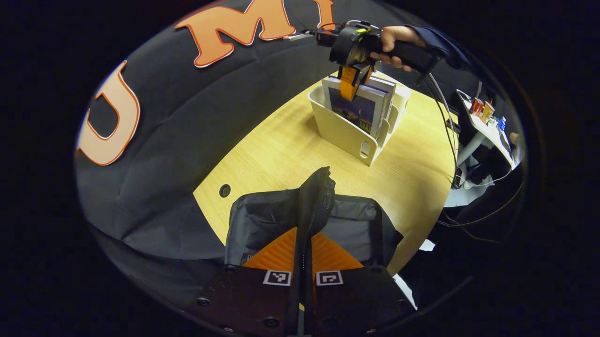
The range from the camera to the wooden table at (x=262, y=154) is 55.8 centimeters.
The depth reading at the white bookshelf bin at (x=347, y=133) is 38.2 centimeters.
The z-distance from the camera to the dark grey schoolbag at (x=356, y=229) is 35.3 centimeters.
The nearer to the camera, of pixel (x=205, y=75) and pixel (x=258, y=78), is pixel (x=205, y=75).
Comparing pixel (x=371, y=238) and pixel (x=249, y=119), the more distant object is pixel (x=249, y=119).
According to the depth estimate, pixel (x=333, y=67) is 63.6 centimeters from the camera.
